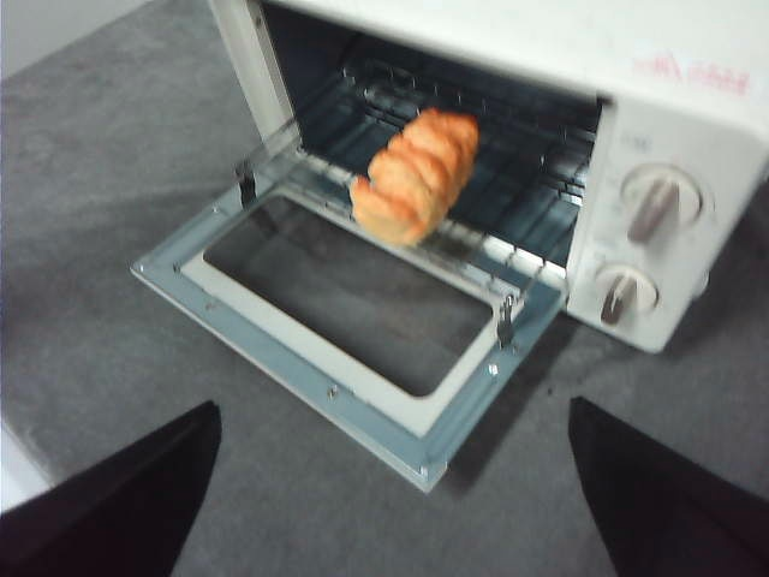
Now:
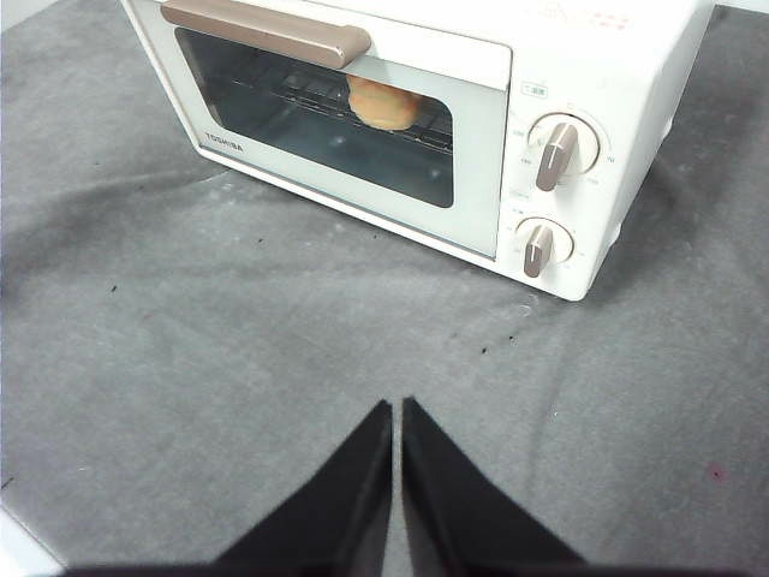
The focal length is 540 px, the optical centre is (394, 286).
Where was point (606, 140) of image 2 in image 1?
[710, 198]
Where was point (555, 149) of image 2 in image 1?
[652, 203]
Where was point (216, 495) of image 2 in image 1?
[271, 516]
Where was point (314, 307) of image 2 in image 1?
[376, 330]
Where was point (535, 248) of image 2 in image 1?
[616, 296]
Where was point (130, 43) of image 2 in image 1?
[211, 48]
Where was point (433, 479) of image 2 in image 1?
on the gripper
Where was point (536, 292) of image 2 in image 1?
[610, 339]
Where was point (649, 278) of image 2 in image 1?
[733, 330]
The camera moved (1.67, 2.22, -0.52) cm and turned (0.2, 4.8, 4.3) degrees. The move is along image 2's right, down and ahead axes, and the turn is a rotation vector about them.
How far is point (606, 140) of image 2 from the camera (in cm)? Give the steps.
Match in image 1: (710, 198)
Lens distortion: small
Without the rotation = (710, 198) rotated by (-0.2, -4.8, -4.3) degrees = (645, 183)
Parallax in y = 183 − 140 = 43 px
Pixels from centre = 183 − 286 = -103 px
Depth = (focal length × move down − pixels from centre × move ahead) ÷ parallax = (540 × 2.22 − (-103) × (-0.52)) ÷ 43 = (1198.8 − 53.56) ÷ 43 = 1145.24 ÷ 43 = 26.6 cm
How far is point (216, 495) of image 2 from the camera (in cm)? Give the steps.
Match in image 1: (271, 516)
Lens distortion: small
Without the rotation = (271, 516) rotated by (-0.2, -4.8, -4.3) degrees = (240, 534)
Parallax in y = 534 − 495 = 39 px
Pixels from centre = 534 − 286 = 248 px
Depth = (focal length × move down − pixels from centre × move ahead) ÷ parallax = (540 × 2.22 − 248 × (-0.52)) ÷ 39 = (1198.8 − (-128.96)) ÷ 39 = 1327.76 ÷ 39 = 34.0 cm
